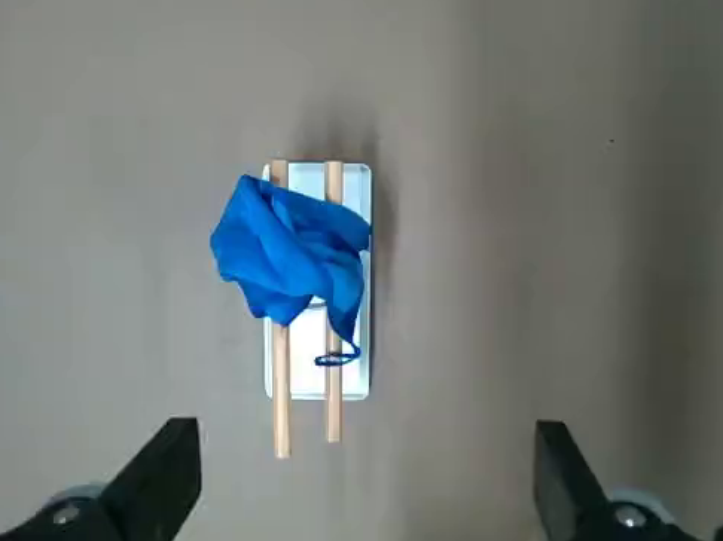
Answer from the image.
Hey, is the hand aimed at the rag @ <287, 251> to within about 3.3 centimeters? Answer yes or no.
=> No
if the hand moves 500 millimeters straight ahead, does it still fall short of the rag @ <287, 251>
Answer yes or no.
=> No
